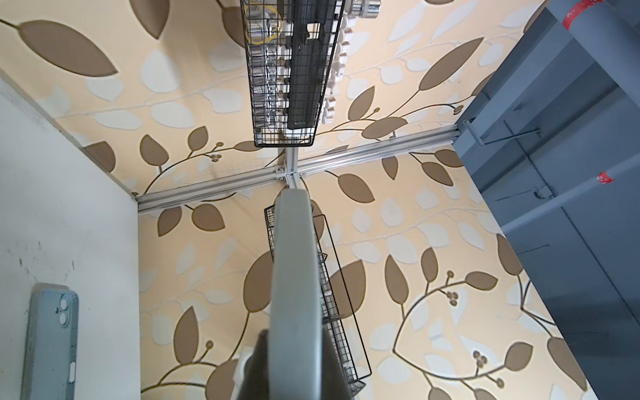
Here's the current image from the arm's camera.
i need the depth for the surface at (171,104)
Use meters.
0.518 m

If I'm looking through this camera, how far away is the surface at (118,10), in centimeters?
35.6 cm

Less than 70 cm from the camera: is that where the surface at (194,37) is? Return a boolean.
true

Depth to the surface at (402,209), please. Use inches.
33.4 in

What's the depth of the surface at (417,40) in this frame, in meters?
0.580 m

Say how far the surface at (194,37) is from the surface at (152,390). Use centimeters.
66.9 cm

